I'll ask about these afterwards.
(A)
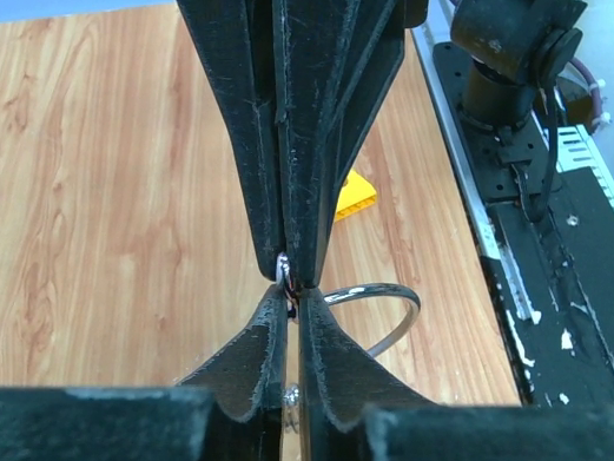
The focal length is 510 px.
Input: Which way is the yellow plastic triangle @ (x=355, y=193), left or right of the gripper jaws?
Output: Right
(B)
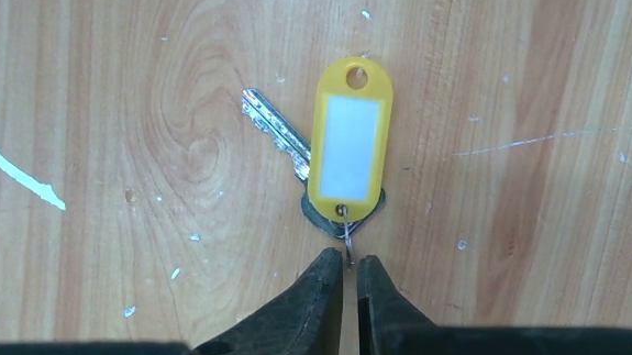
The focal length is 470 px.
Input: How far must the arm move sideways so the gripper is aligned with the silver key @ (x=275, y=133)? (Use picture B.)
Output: Left by 2.2 centimeters
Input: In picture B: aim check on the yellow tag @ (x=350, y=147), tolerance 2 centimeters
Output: No
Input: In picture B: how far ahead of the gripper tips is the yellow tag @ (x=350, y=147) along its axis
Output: About 2.0 centimeters
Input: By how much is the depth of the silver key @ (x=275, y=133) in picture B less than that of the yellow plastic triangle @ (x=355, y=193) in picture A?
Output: 29.6 centimeters
